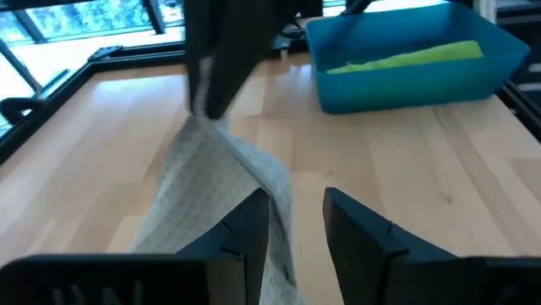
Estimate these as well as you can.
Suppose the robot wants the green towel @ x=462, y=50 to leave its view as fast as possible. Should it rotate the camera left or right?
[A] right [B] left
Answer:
B
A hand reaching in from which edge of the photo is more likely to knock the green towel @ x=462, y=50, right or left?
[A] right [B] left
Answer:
A
